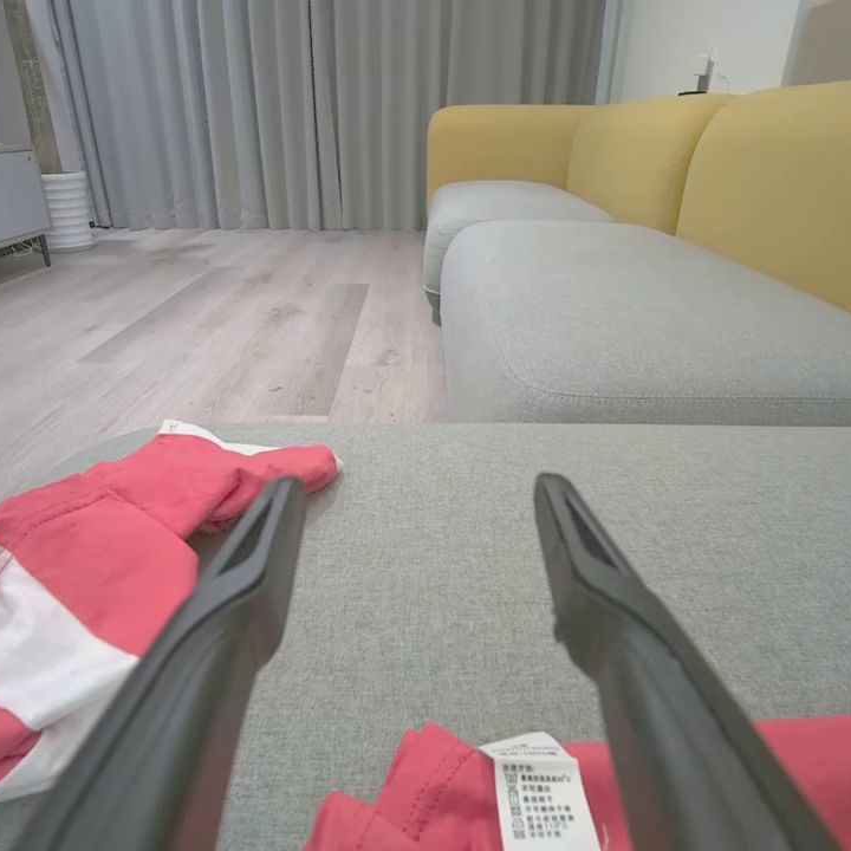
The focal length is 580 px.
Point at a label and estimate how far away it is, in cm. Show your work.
Pixel: (538, 778)
Endpoints: (499, 808), (582, 787)
Size in the image = sqrt((582 - 499)^2 + (808 - 787)^2) = 86 px
Physical size ≈ 2.5 cm
Depth = focal length * physical size / size in the image = 580 * 2.5 / 86 = 16.9 cm
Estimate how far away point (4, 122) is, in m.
2.64
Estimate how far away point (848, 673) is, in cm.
22.3
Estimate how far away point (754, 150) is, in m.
1.17
